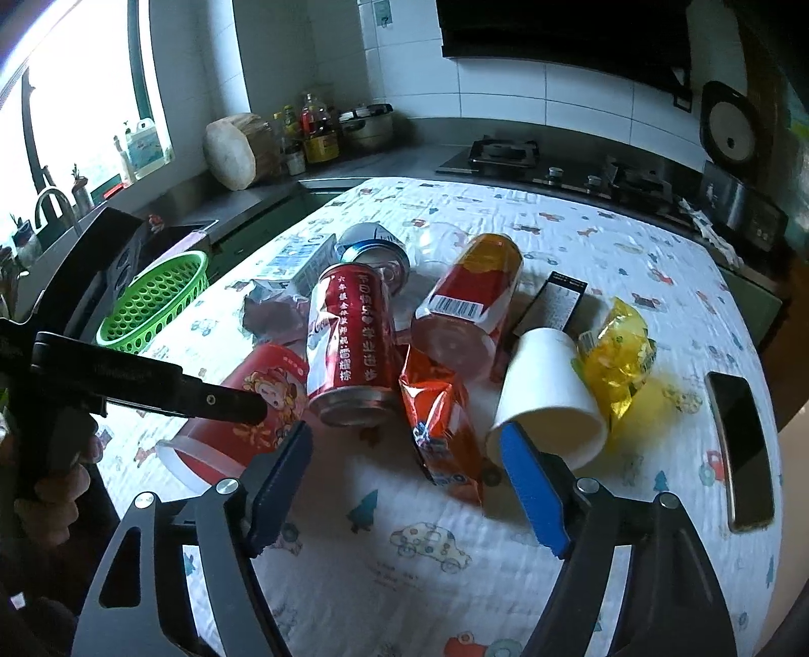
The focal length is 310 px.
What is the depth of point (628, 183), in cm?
61.5
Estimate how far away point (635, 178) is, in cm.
59.6
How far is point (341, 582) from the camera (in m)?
0.15
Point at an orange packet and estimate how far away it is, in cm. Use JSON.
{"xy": [436, 400], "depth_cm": 16.2}
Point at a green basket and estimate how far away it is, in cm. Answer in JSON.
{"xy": [164, 290], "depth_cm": 53.0}
